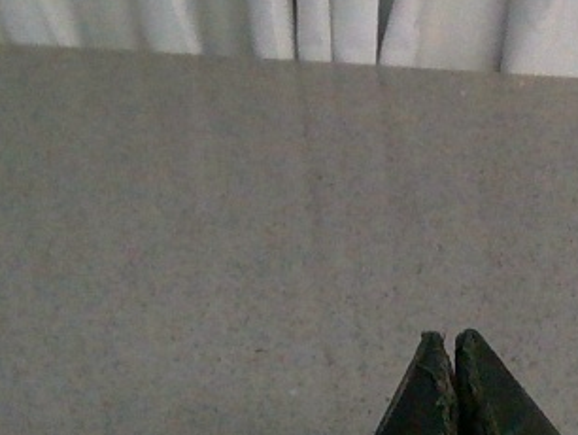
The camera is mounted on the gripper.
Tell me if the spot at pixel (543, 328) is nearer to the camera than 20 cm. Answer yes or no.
No.

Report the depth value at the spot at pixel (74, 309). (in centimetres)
Roughly 42.2 cm.

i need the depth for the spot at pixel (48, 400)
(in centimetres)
37.1 cm from the camera.

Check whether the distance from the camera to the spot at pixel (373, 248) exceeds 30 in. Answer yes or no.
No.

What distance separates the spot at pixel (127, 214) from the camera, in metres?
Around 0.491 m.

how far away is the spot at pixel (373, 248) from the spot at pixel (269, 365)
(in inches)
About 4.0 in apart.

